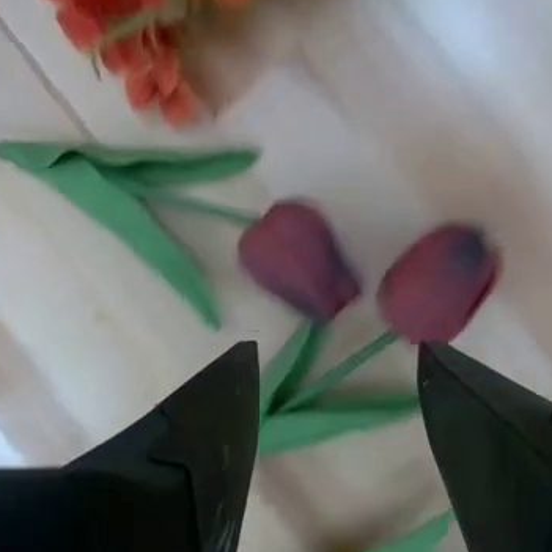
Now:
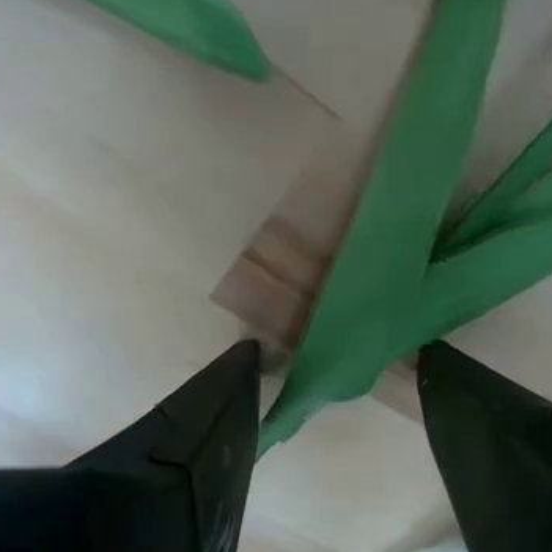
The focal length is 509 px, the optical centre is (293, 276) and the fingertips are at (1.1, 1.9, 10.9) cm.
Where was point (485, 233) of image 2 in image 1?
[296, 409]
